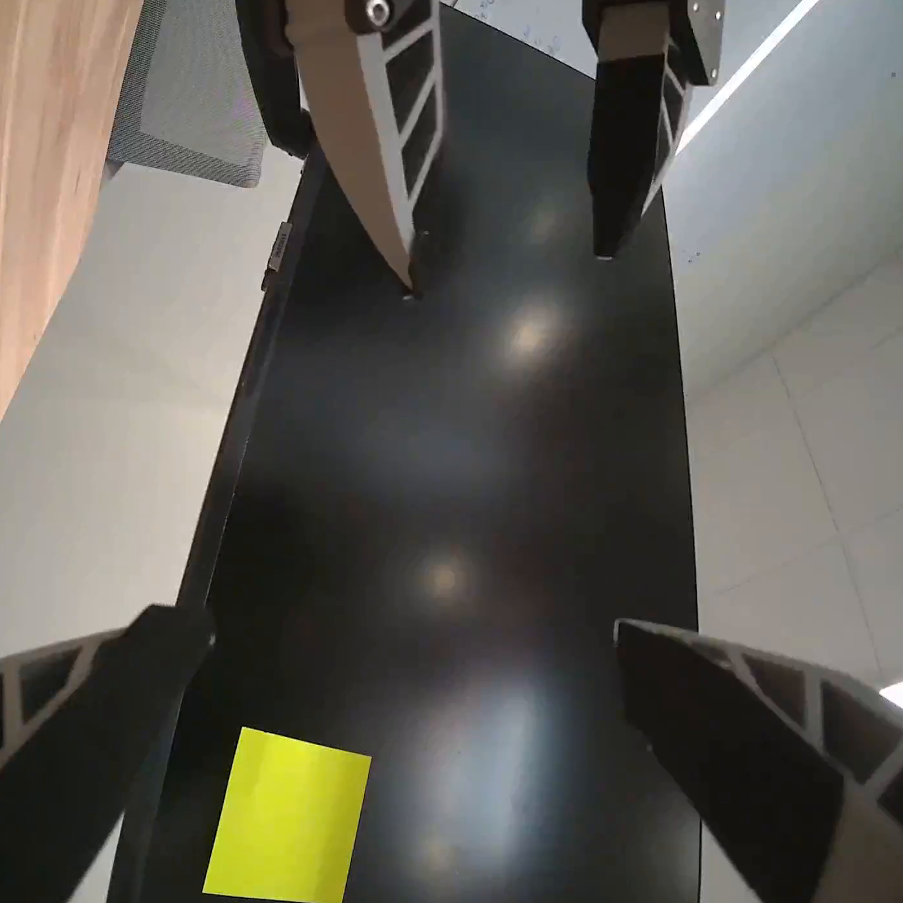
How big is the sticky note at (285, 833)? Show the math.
Physical size ≈ 7.7 cm
Edges: (271, 899), (307, 742)
Size in the image = √((307 − 271)² + (899 − 742)²) = 161 px
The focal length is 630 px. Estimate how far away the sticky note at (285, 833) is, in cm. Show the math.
Distance from the camera = focal length × physical size / size in the image = 630 × 7.7 / 161 = 30.1 cm
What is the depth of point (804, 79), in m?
1.668
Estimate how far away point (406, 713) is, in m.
0.347
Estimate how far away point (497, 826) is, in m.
0.342
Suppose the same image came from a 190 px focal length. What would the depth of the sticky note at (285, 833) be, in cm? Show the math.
Distance from the camera = focal length × physical size / size in the image = 190 × 7.7 / 161 = 9.1 cm
